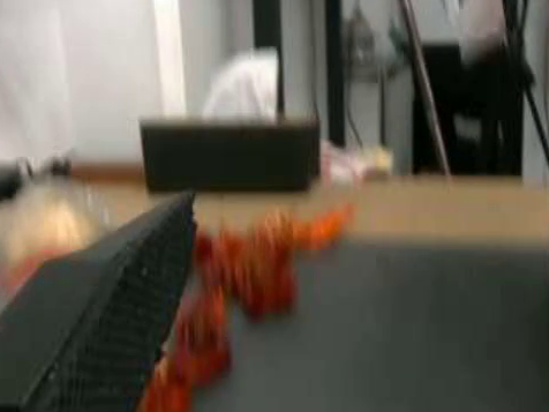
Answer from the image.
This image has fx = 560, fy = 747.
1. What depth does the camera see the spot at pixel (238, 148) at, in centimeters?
The depth is 79.5 cm.
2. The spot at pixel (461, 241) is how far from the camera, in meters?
It's about 0.551 m away.
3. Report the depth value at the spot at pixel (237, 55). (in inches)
42.9 in or so.
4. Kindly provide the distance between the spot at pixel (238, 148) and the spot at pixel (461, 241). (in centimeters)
Close to 35.2 cm.
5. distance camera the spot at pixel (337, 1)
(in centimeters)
Its depth is about 140.6 cm.
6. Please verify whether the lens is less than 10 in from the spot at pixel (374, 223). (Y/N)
N
